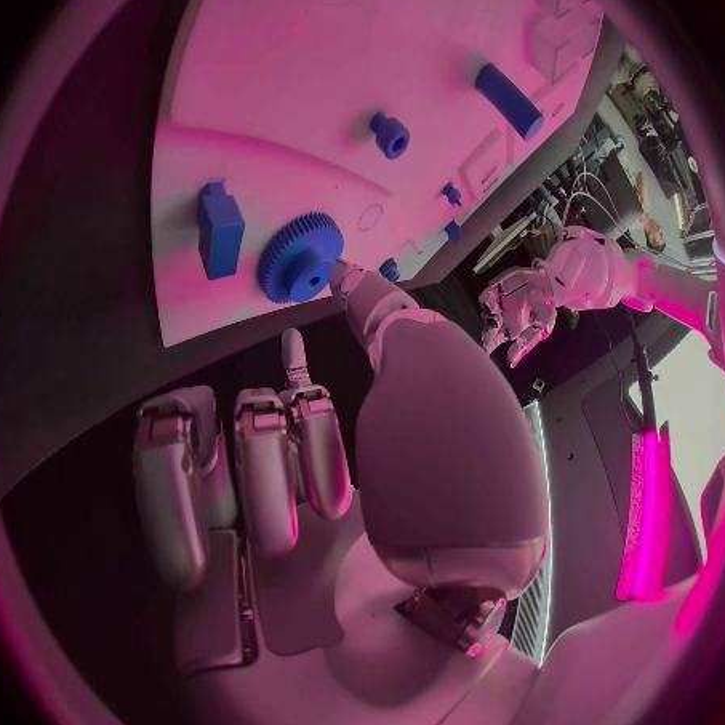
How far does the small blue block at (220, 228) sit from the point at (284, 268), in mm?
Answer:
Just about 63 mm.
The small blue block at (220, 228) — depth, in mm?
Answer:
57 mm, roughly.
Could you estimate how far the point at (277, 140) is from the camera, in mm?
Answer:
Roughly 66 mm from the viewpoint.
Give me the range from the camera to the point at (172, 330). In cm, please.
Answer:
Estimated at 10.0 cm.
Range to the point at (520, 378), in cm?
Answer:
I'd say 229.6 cm.
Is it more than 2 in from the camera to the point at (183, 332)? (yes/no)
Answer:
yes
